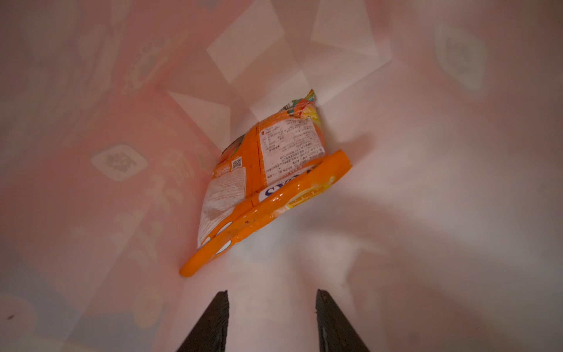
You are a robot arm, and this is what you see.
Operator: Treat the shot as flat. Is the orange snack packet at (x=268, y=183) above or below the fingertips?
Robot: above
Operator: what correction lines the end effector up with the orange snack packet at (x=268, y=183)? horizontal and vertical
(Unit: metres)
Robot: 0.005 m to the left / 0.016 m up
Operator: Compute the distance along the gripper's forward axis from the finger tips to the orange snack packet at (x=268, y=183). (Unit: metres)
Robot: 0.087 m
